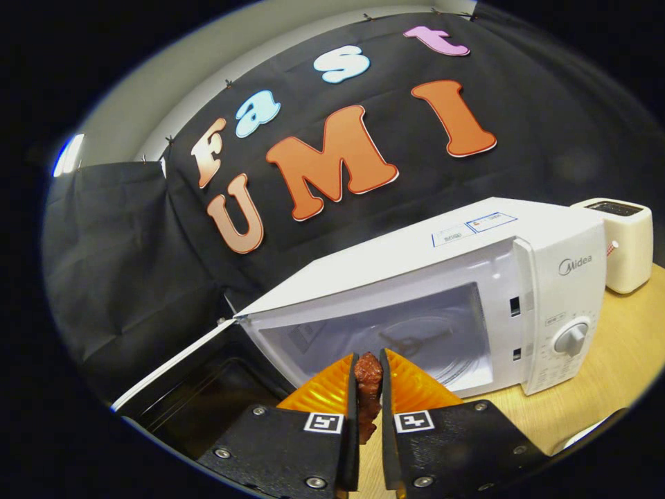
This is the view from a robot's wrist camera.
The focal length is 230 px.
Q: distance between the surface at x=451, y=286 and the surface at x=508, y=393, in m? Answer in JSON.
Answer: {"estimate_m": 0.221}
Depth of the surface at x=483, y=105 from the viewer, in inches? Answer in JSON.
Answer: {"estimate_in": 14.5}
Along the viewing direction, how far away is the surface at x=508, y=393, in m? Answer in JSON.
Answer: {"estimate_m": 0.151}
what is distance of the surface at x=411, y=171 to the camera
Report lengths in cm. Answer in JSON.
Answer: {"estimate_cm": 50.6}
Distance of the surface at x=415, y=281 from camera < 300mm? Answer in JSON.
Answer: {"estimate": true}
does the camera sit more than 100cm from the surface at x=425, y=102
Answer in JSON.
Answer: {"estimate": false}
